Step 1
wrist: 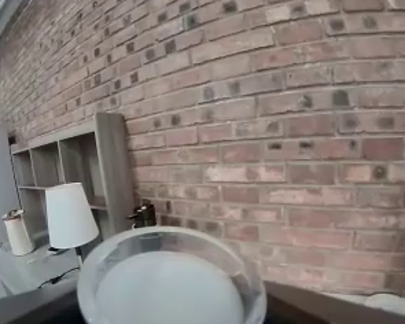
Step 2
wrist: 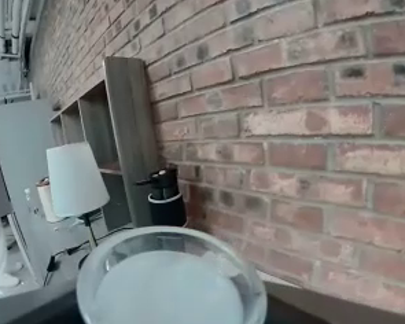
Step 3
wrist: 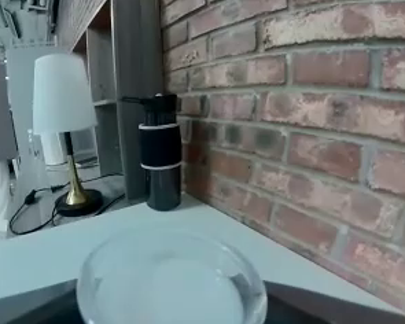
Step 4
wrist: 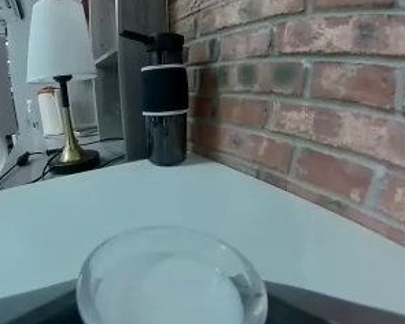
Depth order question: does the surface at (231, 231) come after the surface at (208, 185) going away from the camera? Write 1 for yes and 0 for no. 0
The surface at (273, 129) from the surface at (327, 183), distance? Straight line: 11.3 cm.
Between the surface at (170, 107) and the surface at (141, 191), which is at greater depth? Probably the surface at (170, 107).
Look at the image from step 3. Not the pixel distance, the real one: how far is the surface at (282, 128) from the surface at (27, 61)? Approximately 168.8 cm.
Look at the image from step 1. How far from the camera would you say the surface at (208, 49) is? That's 57.4 cm.
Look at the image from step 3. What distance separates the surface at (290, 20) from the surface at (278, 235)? Approximately 34.3 cm.
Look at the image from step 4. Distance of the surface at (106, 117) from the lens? I'd say 66.3 cm.
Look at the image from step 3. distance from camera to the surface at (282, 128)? Maybe 32.3 cm.
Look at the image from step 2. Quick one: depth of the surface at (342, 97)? It's 29.9 cm away.
